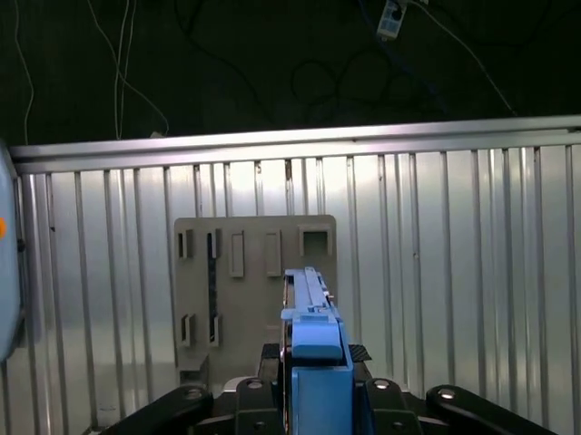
What margin of depth does the point at [410, 61] have over the disk seen at [313, 332] in centimeters? Roughly is fine. Leave out the unit.
Answer:
114
is the grey holder plate seen at [254, 263] further away than 90 cm from cam
Answer yes or no.
Answer:
No
Distance of the point at [83, 74] from the lens in centimeters? Roughly is fine. Leave out the unit.
Answer:
133
Which is further off, the point at [170, 242] or the point at [381, 74]?
Answer:
point at [381, 74]
